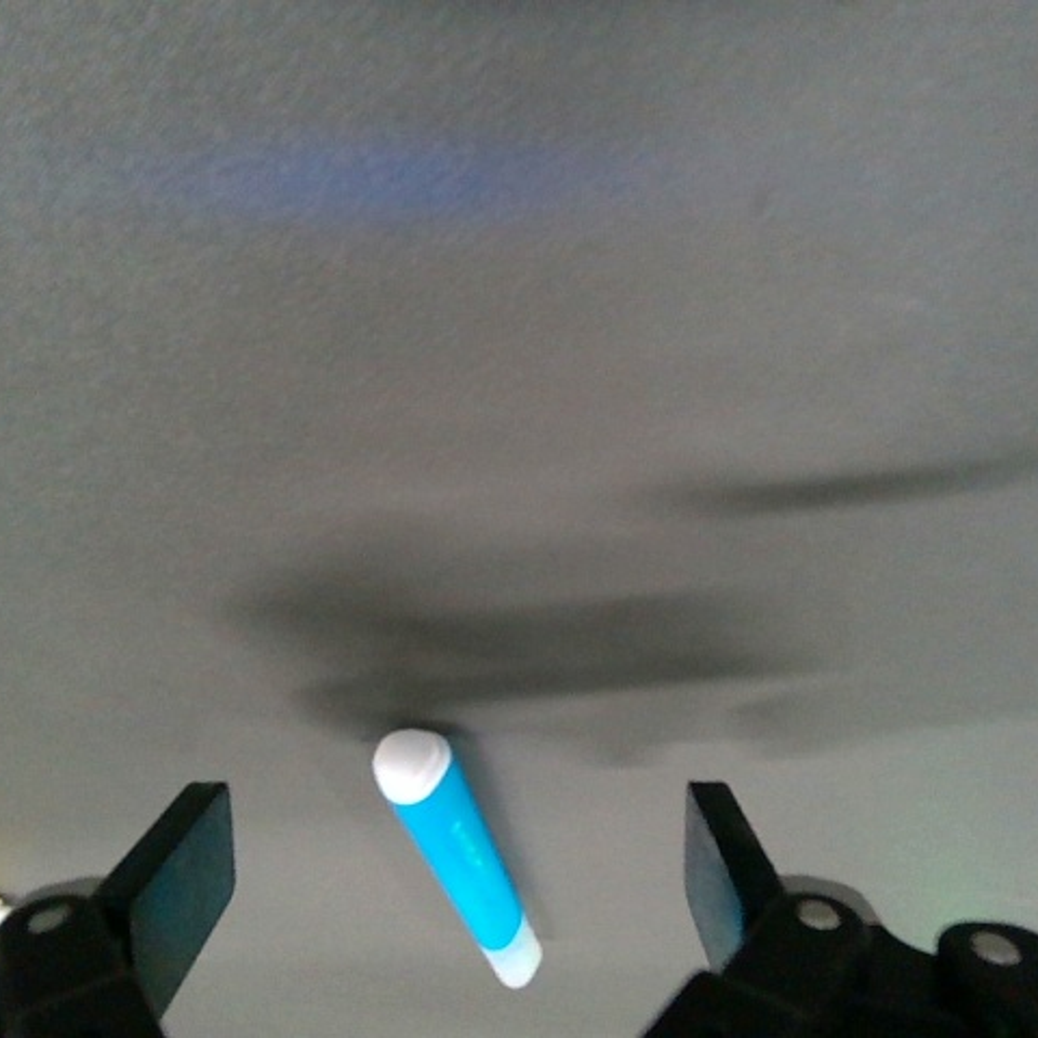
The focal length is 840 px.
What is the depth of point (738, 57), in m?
0.07
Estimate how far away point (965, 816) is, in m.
0.18
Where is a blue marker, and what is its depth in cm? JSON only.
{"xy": [420, 779], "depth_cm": 15.3}
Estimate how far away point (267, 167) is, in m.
0.08
